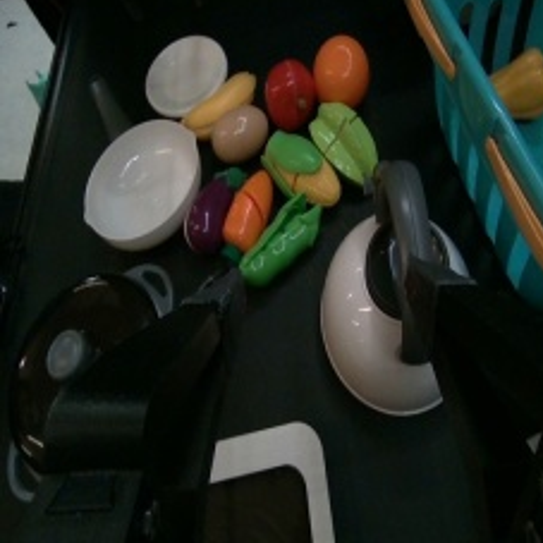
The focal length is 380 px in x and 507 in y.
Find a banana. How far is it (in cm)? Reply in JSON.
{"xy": [238, 92], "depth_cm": 38.5}
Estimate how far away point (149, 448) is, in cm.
7.3
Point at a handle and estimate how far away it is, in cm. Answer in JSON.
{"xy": [415, 5], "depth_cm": 27.9}
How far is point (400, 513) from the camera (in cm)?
25.5
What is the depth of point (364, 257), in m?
0.270
